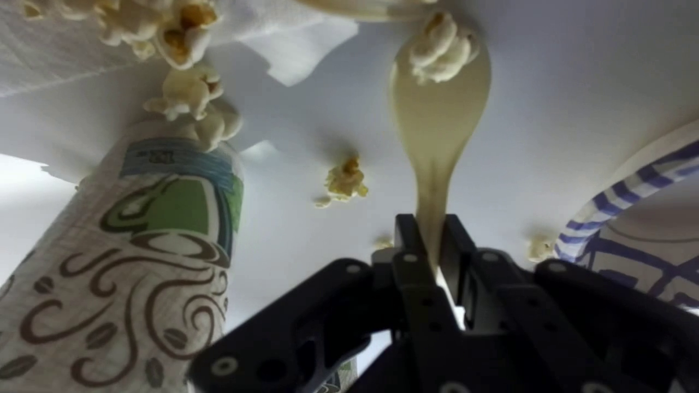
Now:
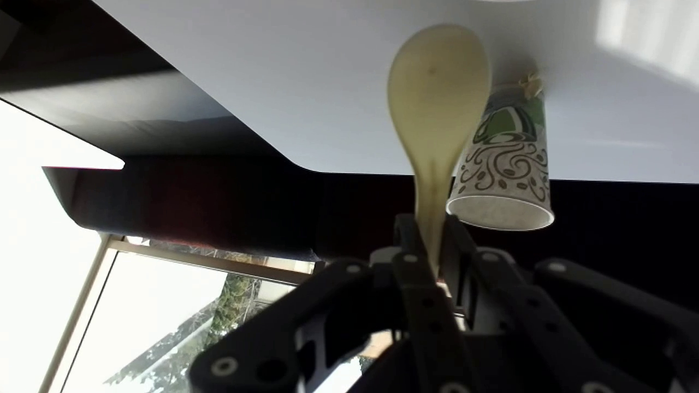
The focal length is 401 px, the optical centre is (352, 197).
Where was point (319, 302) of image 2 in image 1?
on the gripper
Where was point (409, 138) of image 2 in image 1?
moved
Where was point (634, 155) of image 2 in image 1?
hidden
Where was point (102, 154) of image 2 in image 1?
out of view
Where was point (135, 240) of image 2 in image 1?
out of view
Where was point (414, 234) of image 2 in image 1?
on the gripper
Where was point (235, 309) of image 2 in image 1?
out of view
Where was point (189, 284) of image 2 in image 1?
out of view
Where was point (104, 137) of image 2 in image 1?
out of view
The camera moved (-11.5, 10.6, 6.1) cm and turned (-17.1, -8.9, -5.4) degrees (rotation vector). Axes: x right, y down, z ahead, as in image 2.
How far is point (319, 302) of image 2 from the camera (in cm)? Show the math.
Same point in image 1: it moves with the camera, so can't triangulate
Estimated depth ≈ 10.4 cm
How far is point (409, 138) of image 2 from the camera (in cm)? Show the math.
Same point in image 1: it moved, so can't triangulate
Estimated depth ≈ 14.7 cm
